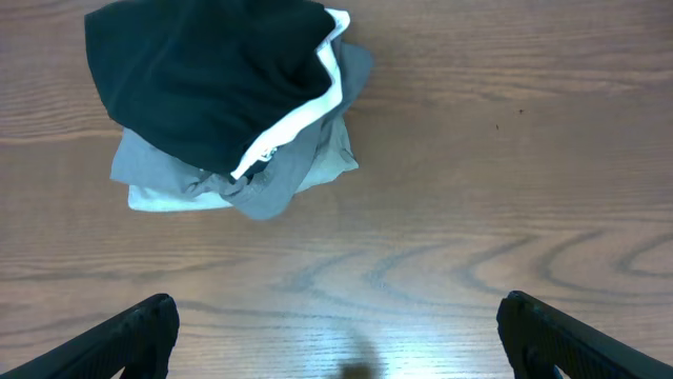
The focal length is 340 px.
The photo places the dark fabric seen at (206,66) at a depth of 29 cm.
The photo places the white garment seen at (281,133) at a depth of 35 cm.
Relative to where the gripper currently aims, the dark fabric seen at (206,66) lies 11 cm to the left and 4 cm up.
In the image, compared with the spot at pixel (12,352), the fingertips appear higher.
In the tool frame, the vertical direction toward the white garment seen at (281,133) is down.
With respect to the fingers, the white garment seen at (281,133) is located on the left.
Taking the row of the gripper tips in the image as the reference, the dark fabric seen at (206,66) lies above it.
